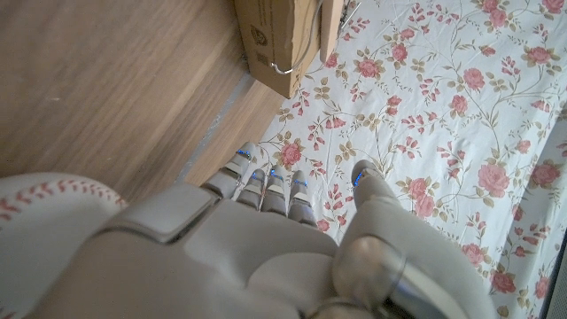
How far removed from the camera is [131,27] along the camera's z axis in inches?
4.53

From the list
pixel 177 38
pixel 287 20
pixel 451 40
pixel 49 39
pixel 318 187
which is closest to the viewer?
pixel 49 39

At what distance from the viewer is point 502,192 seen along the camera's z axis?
0.541 metres

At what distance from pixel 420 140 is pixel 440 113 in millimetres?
103

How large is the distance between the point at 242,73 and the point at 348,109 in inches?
15.36

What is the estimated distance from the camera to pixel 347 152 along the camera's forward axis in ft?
1.819

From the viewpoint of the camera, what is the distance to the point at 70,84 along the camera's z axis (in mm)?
102

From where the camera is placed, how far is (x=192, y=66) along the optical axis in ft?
0.589

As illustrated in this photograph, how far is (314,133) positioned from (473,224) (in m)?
0.480

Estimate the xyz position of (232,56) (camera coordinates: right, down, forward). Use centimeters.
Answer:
(-5.7, -11.9, 23.3)

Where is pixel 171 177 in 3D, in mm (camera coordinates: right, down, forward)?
(-138, 15, 247)

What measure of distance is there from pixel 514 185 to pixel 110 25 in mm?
873

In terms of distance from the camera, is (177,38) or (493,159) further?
(493,159)

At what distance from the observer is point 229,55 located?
225mm

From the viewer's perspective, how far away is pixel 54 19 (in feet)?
0.277

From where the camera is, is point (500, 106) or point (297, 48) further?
point (500, 106)

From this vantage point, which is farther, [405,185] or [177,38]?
[405,185]

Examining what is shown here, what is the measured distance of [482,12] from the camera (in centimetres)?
63.8

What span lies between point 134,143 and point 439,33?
861 mm

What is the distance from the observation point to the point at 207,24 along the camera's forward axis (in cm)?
17.0

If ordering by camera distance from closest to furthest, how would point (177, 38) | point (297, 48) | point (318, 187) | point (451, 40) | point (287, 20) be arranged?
1. point (177, 38)
2. point (287, 20)
3. point (297, 48)
4. point (318, 187)
5. point (451, 40)

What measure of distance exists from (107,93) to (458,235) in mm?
739

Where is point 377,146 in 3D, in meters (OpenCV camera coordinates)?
(0.278, -0.047, 0.560)
